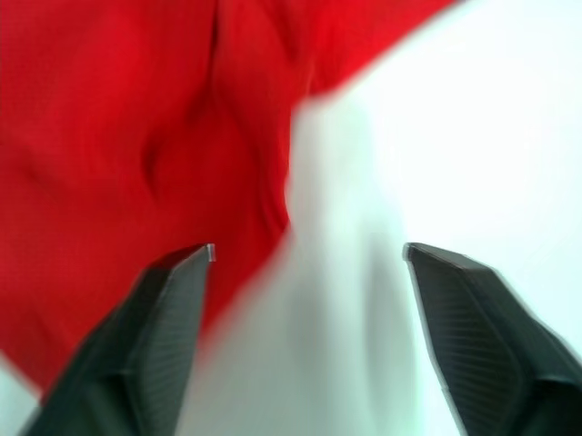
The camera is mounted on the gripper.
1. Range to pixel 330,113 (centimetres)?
13.9 centimetres
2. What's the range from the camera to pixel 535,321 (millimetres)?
62 millimetres
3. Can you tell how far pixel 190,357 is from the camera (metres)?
0.078 metres
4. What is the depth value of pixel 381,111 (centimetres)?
13.9 centimetres
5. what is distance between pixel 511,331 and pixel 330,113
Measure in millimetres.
102 millimetres
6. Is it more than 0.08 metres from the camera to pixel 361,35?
yes
